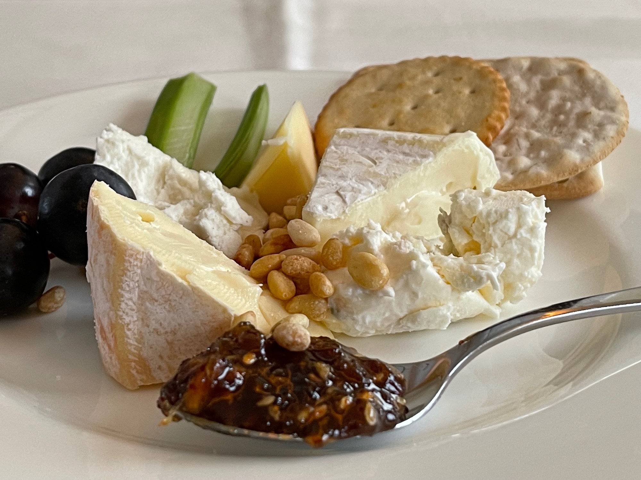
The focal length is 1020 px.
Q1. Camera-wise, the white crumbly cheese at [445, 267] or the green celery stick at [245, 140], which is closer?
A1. the white crumbly cheese

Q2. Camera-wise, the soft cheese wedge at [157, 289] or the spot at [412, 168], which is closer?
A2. the soft cheese wedge at [157, 289]

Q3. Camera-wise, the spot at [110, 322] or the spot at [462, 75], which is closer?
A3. the spot at [110, 322]

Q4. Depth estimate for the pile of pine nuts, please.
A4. about 228 mm

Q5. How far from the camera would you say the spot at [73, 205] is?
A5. about 230 mm

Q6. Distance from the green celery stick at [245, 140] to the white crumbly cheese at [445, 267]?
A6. about 95 mm

